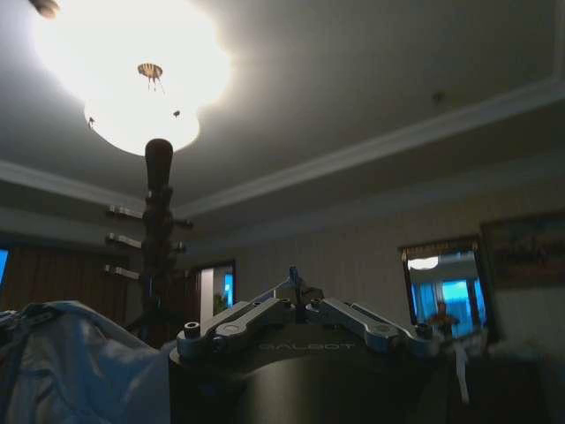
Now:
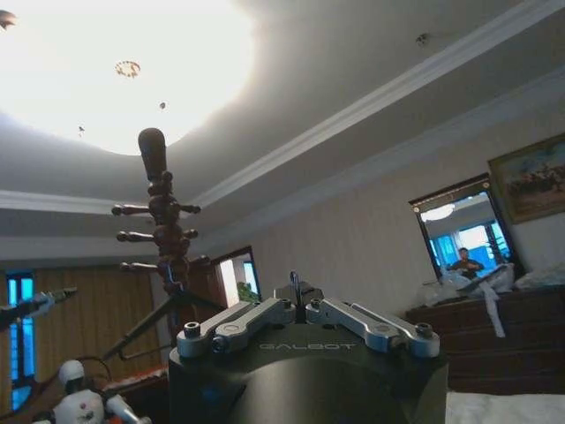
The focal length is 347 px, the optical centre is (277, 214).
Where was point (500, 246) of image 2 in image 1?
[479, 307]
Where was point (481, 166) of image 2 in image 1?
[473, 227]
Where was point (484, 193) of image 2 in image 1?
[471, 253]
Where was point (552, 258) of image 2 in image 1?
[526, 330]
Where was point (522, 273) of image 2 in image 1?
[495, 339]
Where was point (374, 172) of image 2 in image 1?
[369, 212]
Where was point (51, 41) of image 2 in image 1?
[81, 31]
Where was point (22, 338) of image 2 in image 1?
out of view
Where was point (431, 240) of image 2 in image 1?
[413, 288]
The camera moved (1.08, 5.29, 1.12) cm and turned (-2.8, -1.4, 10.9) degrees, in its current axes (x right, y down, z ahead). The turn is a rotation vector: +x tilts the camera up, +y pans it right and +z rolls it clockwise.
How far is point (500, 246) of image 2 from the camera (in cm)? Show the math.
Same point in image 1: (479, 307)
Lens distortion: small
Corrected for the turn = (479, 307) rotated by (2.8, 1.4, -10.9) degrees = (501, 250)
Disparity in y = 250 − 246 = 4 px, too small to triangulate
Depth ≈ 302.2 cm
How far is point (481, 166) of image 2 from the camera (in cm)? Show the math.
Same point in image 1: (473, 227)
Lens distortion: small
Corrected for the turn = (473, 227) rotated by (2.8, 1.4, -10.9) degrees = (482, 171)
Disparity in y = 171 − 166 = 5 px, too small to triangulate
Depth ≈ 318.4 cm
